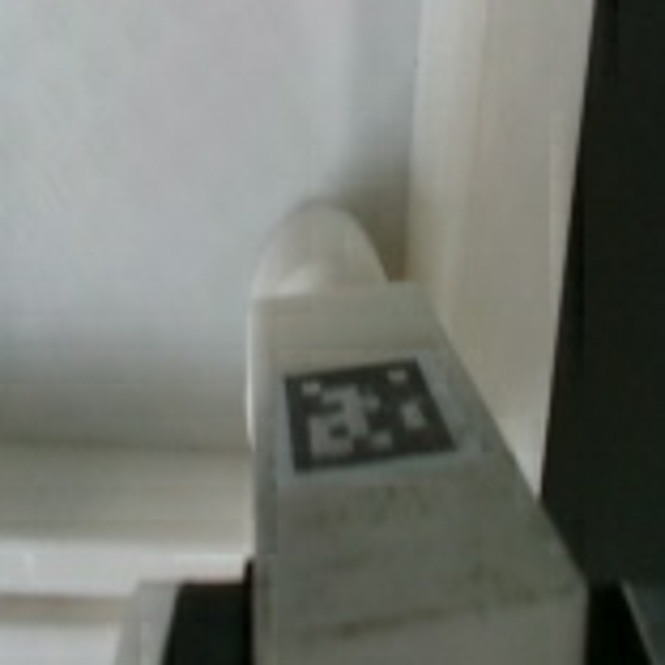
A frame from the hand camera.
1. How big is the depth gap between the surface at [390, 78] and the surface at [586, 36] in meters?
0.024 m.
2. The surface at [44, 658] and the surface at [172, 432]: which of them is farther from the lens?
The surface at [172, 432].
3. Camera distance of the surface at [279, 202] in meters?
0.154 m.
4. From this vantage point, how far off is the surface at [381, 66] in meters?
0.151 m.
